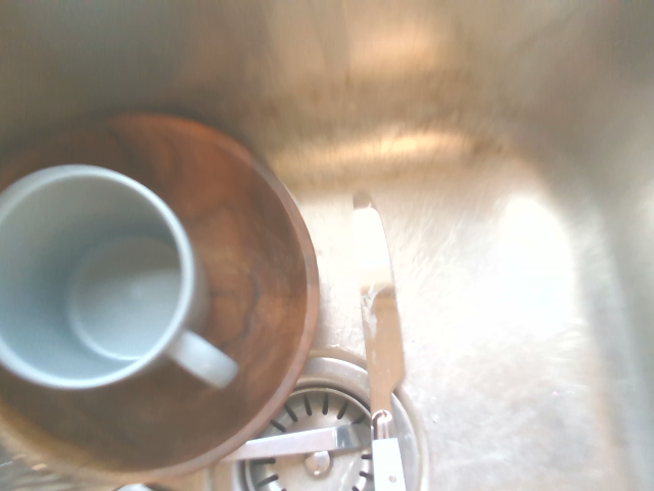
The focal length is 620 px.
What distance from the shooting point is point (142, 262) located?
34.4 centimetres

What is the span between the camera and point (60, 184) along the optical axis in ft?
0.925

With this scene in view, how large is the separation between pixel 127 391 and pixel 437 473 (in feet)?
0.560

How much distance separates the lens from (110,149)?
0.327 m

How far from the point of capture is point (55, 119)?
12.49 inches

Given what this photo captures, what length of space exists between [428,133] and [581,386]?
0.534ft

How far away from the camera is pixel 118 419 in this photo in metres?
0.323

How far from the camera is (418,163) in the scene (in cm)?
36.2

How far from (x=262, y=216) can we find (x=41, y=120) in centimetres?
12.0

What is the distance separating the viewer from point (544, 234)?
0.351 m

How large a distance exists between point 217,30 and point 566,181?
20.7 cm

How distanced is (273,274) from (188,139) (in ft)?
0.275

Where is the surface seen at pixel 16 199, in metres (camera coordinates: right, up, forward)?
(-0.137, 0.021, 0.278)

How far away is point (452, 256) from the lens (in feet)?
1.154

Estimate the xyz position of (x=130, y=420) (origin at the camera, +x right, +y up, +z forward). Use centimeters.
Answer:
(-10.2, -9.1, 32.6)

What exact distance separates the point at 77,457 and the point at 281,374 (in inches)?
3.96

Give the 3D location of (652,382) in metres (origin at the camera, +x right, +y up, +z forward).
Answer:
(0.167, -0.069, 0.320)

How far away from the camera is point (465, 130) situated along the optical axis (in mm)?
358
